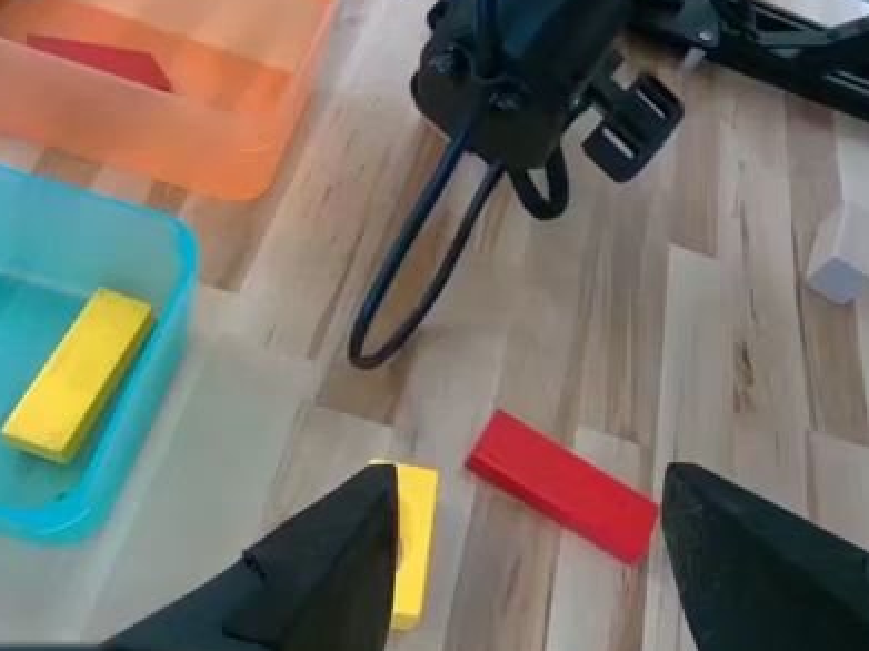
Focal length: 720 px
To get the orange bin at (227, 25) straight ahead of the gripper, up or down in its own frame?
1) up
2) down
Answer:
1
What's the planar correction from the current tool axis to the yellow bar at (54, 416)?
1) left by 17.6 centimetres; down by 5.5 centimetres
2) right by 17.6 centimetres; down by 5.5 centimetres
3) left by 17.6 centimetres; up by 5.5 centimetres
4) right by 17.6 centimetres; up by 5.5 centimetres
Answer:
1
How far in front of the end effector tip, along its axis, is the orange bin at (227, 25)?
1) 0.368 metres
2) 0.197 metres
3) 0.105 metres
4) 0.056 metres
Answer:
1
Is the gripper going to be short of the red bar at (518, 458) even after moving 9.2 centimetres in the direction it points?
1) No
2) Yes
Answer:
2
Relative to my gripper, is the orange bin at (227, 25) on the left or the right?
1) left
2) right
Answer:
1
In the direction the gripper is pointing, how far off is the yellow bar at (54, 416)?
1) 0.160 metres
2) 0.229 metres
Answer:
1
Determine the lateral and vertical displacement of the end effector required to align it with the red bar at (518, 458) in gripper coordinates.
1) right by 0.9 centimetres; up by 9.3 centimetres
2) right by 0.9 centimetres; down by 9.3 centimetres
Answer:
2
